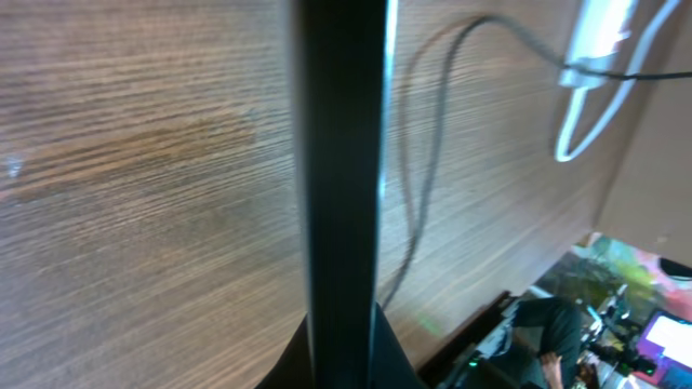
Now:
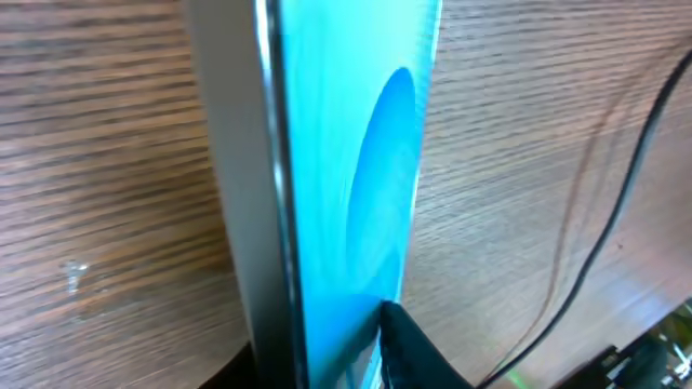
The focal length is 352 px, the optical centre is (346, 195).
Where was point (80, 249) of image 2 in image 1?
[17, 148]
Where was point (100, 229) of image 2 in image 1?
[30, 135]
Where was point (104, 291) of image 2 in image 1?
[35, 182]
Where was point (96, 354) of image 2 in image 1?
[32, 234]
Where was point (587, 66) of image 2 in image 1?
hidden
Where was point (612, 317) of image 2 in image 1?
[496, 261]
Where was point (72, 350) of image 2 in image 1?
[14, 228]
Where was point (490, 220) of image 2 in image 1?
hidden
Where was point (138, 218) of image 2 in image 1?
[57, 129]
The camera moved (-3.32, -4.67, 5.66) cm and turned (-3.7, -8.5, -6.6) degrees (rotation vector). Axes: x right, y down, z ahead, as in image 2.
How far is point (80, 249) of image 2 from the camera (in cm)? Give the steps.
In image 1: (17, 148)
Lens distortion: small
Corrected for the turn = (17, 148) rotated by (3.7, 8.5, 6.6) degrees = (108, 100)
Disparity in y = 100 − 249 = -149 px
Pixels from centre = 100 − 195 = -95 px
Depth = (focal length × move down − pixels from centre × move ahead) / disparity = (352 × (-4.67) − (-95) × 5.66) / (-149) = (-1643.84 − (-537.7)) / (-149) = -1106.14 / (-149) = 7.4 cm
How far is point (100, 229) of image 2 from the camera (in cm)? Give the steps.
In image 1: (30, 135)
Lens distortion: small
Corrected for the turn = (30, 135) rotated by (3.7, 8.5, 6.6) degrees = (119, 89)
Disparity in y = 89 − 229 = -140 px
Pixels from centre = 89 − 195 = -106 px
Depth = (focal length × move down − pixels from centre × move ahead) / disparity = (352 × (-4.67) − (-106) × 5.66) / (-140) = (-1643.84 − (-599.96)) / (-140) = -1043.88 / (-140) = 7.5 cm
